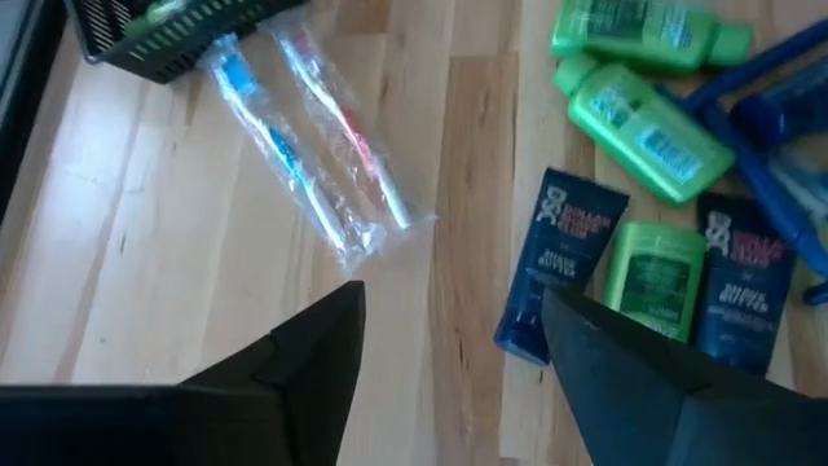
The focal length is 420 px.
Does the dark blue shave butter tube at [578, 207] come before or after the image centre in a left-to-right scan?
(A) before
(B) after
B
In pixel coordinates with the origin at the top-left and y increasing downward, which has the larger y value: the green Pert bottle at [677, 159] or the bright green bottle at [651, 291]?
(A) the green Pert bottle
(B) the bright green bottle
B
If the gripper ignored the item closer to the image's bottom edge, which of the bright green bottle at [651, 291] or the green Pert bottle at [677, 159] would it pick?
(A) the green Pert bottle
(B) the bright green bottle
A
